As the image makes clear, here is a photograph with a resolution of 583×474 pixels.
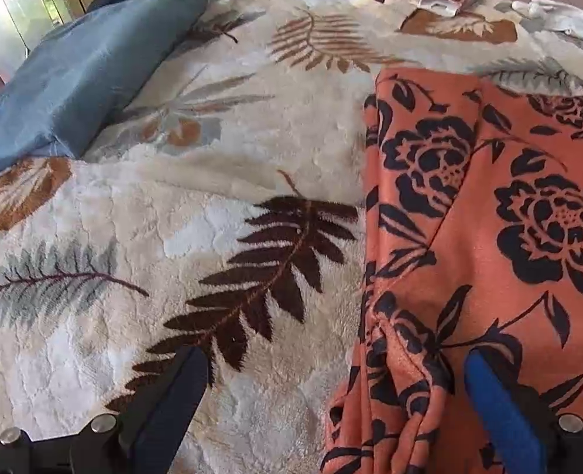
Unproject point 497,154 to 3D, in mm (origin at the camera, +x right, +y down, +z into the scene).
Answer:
(102, -43, 156)

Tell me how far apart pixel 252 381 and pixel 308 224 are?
0.308 ft

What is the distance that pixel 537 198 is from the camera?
0.14m

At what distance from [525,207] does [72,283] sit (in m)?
0.27

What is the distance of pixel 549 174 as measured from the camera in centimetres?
14.8

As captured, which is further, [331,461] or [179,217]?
[179,217]

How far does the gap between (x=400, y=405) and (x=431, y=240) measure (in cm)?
6.7

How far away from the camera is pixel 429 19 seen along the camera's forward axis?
36.0 cm

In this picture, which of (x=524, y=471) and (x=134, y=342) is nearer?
(x=524, y=471)

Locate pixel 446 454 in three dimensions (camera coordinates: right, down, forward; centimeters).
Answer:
(4.6, 6.8, 8.9)

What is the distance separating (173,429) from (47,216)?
25.6 centimetres

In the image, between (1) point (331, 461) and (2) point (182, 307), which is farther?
(2) point (182, 307)

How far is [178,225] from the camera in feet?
0.72

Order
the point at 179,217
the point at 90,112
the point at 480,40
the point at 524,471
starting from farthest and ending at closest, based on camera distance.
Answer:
1. the point at 480,40
2. the point at 90,112
3. the point at 179,217
4. the point at 524,471

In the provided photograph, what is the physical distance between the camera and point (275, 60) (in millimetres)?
332

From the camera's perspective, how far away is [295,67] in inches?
12.54

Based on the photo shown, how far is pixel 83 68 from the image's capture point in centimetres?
30.5

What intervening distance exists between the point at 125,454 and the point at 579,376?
0.16 meters

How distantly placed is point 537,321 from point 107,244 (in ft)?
0.82

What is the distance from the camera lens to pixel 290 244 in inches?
7.96

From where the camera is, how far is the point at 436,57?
31.2 centimetres

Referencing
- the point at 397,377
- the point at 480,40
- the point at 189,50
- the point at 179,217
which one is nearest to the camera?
the point at 397,377

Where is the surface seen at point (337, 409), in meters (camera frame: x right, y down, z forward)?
(0.018, 0.072, 0.137)
